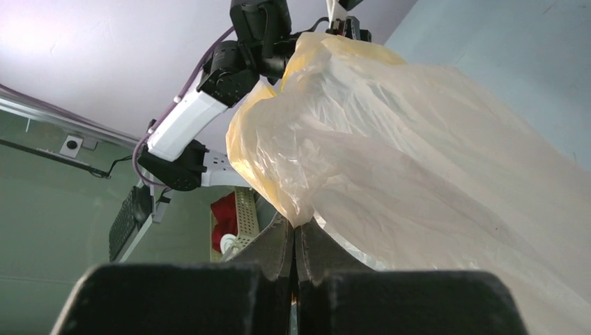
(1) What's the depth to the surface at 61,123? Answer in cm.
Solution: 75.0 centimetres.
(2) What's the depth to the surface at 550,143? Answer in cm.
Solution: 42.1 centimetres.
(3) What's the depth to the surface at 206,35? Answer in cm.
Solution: 72.3 centimetres.
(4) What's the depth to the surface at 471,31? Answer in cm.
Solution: 58.5 centimetres.
